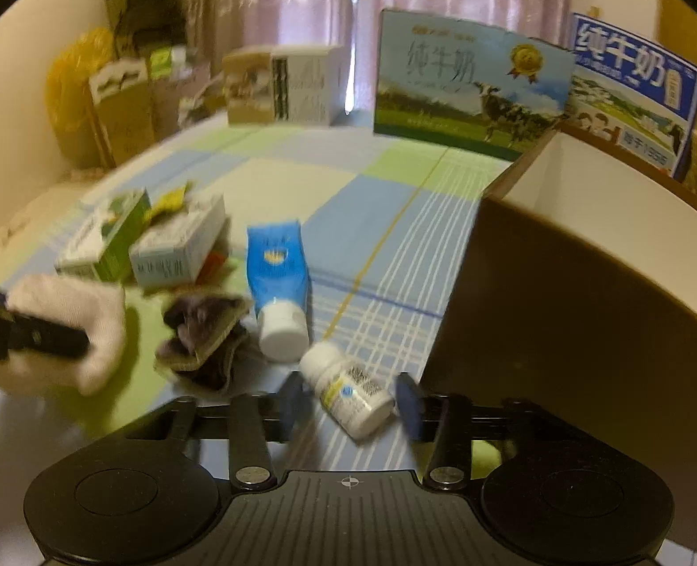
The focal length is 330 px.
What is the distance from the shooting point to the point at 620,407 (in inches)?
3.34

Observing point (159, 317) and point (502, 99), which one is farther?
point (502, 99)

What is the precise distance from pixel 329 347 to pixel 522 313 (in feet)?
0.317

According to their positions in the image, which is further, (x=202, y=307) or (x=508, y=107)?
(x=508, y=107)

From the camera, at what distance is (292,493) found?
51 mm

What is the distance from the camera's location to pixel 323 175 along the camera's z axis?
1.187ft

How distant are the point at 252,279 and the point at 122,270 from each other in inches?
5.17

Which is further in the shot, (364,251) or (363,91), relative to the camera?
(363,91)

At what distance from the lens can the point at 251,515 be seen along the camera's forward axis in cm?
4.4

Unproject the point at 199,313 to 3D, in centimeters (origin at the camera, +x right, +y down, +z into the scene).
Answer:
(-7.5, 1.5, 15.4)

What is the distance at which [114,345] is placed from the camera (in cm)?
15.9

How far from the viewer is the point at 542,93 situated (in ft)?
1.150

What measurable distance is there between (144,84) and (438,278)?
1219 millimetres

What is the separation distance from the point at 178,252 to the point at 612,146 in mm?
355

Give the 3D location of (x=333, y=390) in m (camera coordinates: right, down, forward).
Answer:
(-0.007, 0.049, 0.148)

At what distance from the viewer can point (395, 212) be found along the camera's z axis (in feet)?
1.006

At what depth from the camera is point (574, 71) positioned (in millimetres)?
342

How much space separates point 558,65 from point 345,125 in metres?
0.349

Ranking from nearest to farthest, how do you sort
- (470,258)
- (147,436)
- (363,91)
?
(147,436) < (470,258) < (363,91)

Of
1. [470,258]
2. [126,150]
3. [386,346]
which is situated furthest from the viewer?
[126,150]

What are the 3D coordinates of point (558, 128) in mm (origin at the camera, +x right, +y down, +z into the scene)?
(188, -143, 232)

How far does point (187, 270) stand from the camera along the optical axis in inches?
7.10

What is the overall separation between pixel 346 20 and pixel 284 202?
1.306m
